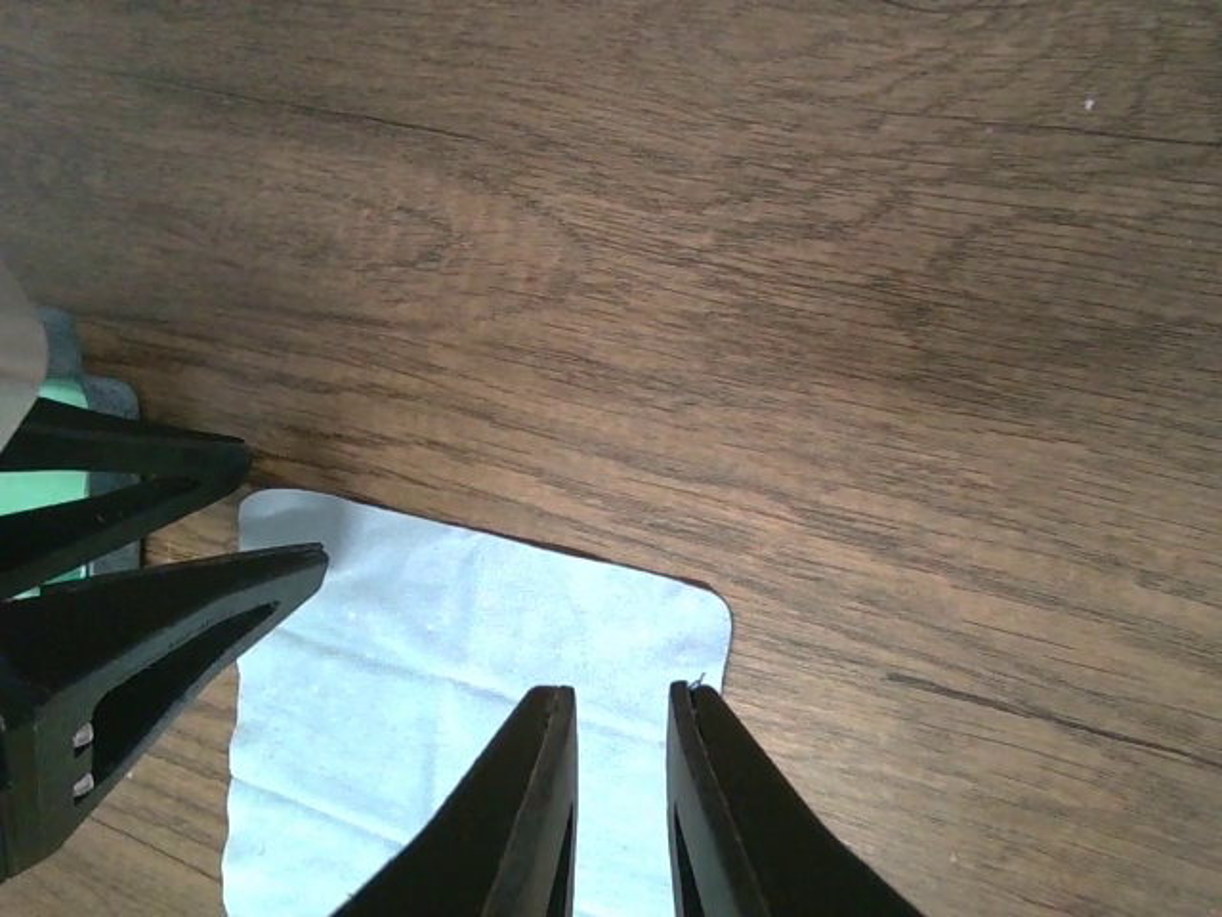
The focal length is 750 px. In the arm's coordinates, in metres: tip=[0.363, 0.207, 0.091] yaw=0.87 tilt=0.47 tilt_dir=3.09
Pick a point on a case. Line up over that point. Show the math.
Case: at (56, 493)
Spot straight below the gripper: (719, 589)
Offset right in the image: about -0.170 m
Offset up in the image: about 0.019 m
Image right, in the arm's axes = (cos(yaw), sin(yaw)) = (cos(0.87), sin(0.87)) = (0.645, 0.764)
Image up, in the arm's axes = (-sin(yaw), cos(yaw)) = (-0.764, 0.645)
Move = offset right * image right + offset up * image up = -0.170 * (0.645, 0.764) + 0.019 * (-0.764, 0.645) = (-0.124, -0.118) m
Goal = tip + move = (0.363, 0.207) + (-0.124, -0.118) = (0.239, 0.089) m
Length of the move = sqrt((-0.124)^2 + (-0.118)^2) = 0.171 m
Lined up to begin with (within 0.02 m)? 0.171 >= 0.02, so no
